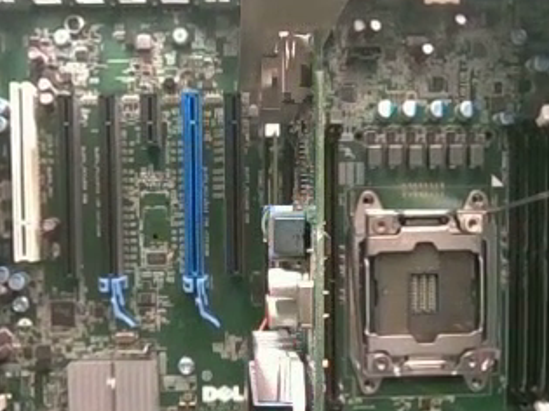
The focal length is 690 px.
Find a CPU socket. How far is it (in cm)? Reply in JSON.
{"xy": [422, 279], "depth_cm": 34.7}
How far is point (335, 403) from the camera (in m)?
0.349
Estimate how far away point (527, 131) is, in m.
0.345
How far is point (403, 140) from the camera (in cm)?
34.5
